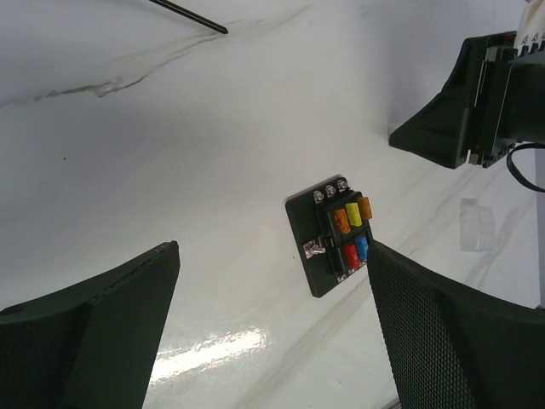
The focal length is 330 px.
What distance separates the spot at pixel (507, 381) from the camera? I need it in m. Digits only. 0.061
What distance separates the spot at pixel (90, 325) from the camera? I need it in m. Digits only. 0.081
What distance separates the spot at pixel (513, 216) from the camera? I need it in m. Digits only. 0.532
